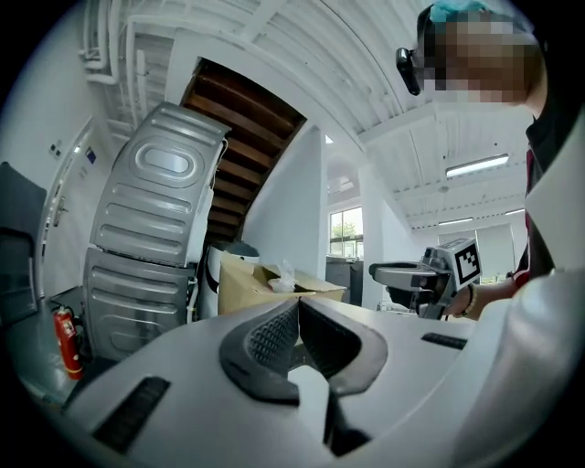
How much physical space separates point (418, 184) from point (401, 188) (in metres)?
0.384

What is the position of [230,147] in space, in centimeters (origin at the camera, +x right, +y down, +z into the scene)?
(-70.6, -93.9, 132.6)

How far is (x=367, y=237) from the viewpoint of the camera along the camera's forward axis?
1548mm

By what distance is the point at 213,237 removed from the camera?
6.879ft

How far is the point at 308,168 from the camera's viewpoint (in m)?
1.308

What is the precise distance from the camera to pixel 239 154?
1431 millimetres

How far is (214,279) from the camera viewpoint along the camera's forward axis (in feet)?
3.677

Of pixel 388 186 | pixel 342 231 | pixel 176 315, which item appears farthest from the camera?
pixel 342 231

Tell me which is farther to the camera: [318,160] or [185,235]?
[318,160]

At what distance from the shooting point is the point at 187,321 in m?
0.475

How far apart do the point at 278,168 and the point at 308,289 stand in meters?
1.651

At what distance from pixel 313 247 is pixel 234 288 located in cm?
66.5

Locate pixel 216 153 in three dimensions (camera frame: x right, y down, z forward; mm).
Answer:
(-432, -436, 647)

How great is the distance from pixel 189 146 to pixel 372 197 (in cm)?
185.2

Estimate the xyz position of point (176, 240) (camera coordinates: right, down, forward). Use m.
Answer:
(-0.520, 0.042, 0.505)

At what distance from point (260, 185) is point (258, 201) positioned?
334 millimetres

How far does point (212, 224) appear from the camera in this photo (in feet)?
6.755

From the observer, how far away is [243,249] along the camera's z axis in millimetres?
1331

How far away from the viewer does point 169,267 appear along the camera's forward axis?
468mm

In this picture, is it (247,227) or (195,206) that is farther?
(247,227)

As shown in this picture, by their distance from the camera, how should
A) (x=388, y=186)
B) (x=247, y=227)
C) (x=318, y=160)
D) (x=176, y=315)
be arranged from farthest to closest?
(x=388, y=186) → (x=247, y=227) → (x=318, y=160) → (x=176, y=315)

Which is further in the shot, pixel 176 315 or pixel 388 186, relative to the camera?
pixel 388 186

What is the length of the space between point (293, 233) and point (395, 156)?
2.117 metres
